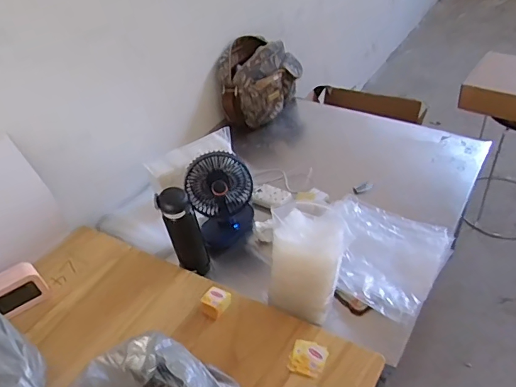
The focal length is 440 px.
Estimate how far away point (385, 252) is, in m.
0.990
